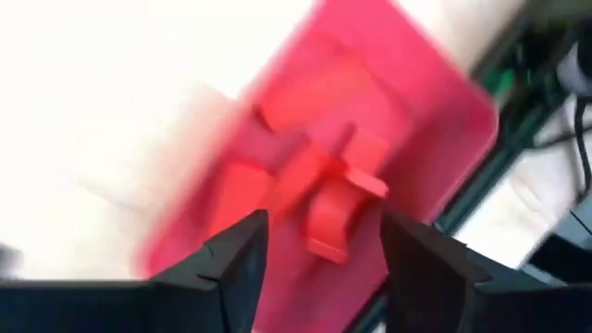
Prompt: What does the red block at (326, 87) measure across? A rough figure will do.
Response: 3 centimeters

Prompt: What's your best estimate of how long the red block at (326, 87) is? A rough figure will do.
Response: 8 centimeters

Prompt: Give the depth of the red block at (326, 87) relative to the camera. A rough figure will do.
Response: 21 centimeters

